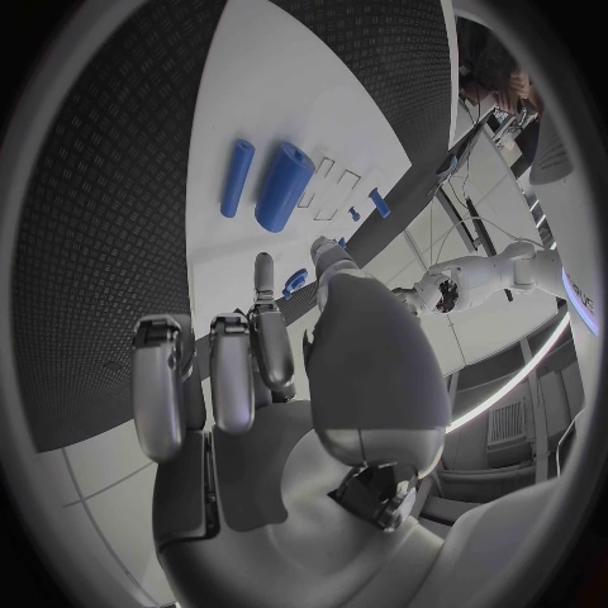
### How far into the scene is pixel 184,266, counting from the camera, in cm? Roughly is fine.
16 cm from the camera.

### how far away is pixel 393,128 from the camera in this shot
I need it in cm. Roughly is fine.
It's 16 cm away.

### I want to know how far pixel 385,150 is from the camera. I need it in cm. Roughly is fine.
19 cm from the camera.

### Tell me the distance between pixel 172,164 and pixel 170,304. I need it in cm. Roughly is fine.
~15 cm

